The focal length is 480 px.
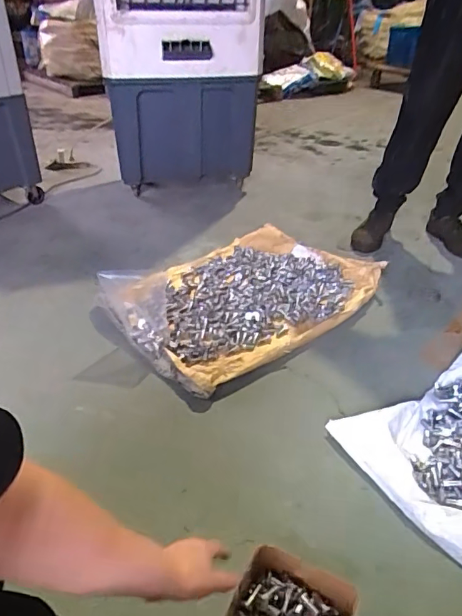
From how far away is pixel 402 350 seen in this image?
120.0cm

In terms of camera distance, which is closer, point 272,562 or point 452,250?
point 272,562

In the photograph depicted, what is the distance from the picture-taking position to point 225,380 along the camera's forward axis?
1.05 metres

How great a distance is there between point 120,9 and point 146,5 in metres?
0.10

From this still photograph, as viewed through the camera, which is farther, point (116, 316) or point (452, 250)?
point (452, 250)

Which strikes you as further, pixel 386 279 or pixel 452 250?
pixel 452 250

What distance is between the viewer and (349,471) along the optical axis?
897 mm

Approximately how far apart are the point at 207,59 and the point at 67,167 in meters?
1.05

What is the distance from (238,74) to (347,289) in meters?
1.02

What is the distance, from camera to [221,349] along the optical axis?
46.54 inches

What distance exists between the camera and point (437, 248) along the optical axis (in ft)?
5.95

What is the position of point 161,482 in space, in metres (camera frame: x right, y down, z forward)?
(-0.126, 0.319, 0.873)

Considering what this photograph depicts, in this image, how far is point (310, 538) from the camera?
2.614 ft

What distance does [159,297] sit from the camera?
4.479ft

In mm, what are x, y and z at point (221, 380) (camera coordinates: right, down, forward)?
(-21, 157, 1041)

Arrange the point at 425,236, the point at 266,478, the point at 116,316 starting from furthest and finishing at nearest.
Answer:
the point at 425,236 → the point at 116,316 → the point at 266,478

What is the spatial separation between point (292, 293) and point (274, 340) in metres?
0.24

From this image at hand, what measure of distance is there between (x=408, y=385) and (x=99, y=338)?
0.76 metres

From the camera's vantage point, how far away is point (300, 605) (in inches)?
25.01

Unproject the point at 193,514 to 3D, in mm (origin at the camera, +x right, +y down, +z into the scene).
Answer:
(-64, 357, 829)

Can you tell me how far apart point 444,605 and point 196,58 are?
1.79 meters

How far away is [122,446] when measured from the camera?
93.3 centimetres

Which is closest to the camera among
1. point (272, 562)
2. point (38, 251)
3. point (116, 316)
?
point (272, 562)
